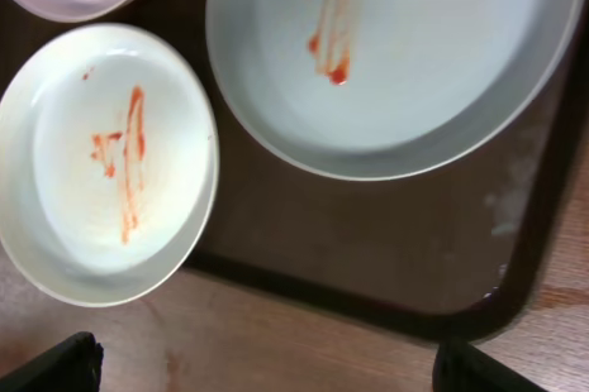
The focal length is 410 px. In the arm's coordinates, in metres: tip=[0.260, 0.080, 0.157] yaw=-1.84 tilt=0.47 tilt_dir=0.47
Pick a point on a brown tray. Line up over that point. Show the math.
Brown tray: pixel (371, 263)
Going straight down, the gripper lands at: (352, 239)
Offset right in the image: about 0.012 m
Offset up in the image: about -0.014 m
Image right, in the arm's axes = (cos(yaw), sin(yaw)) = (cos(-1.84), sin(-1.84)) = (-0.266, -0.964)
Image up, in the arm's axes = (-sin(yaw), cos(yaw)) = (0.964, -0.266)
Move = offset right * image right + offset up * image up = 0.012 * (-0.266, -0.964) + (-0.014) * (0.964, -0.266) = (-0.017, -0.008) m
New position = tip + move = (0.260, 0.080) + (-0.017, -0.008) = (0.243, 0.072) m
Length of the move = sqrt((-0.017)^2 + (-0.008)^2) = 0.019 m
Lined up before the move (within 0.02 m)? 0.019 < 0.02, so yes
